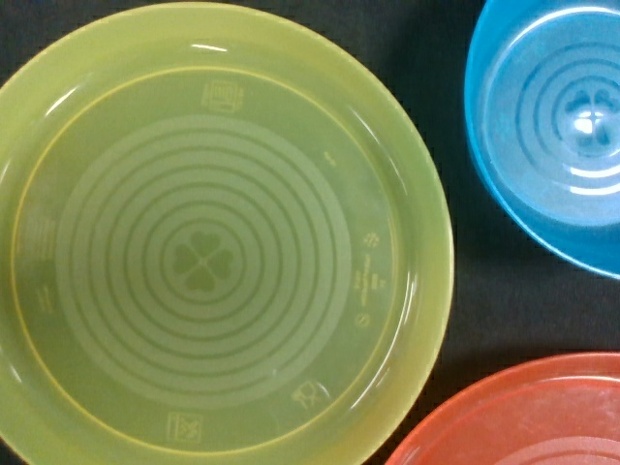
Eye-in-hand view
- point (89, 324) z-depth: 0.227 m
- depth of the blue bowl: 0.223 m
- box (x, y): not in view
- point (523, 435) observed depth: 0.224 m
